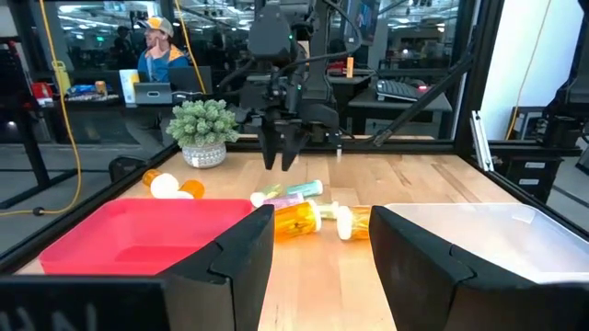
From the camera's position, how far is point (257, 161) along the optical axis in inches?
27.73

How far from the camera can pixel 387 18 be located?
3330 mm

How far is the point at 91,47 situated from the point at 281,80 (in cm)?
379.4

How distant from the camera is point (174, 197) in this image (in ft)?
1.637

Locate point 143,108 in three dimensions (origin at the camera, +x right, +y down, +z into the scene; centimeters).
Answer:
(-96.2, -37.2, 184.8)

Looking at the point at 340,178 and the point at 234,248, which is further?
the point at 340,178

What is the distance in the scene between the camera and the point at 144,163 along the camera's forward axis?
63.2cm

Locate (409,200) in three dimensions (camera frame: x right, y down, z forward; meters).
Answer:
(0.198, 0.057, 0.521)

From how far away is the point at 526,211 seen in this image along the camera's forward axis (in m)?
0.364

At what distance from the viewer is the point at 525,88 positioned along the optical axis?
3.014 metres

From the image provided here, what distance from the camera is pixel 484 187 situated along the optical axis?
57.5 centimetres

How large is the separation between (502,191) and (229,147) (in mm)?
611

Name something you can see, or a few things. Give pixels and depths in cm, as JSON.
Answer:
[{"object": "person", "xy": [156, 46], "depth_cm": 215.3}]

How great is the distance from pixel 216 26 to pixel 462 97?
316.3 centimetres

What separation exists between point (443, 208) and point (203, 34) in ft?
11.482

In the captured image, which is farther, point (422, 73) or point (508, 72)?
point (422, 73)

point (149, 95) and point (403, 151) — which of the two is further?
point (149, 95)

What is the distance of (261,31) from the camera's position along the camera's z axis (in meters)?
0.389
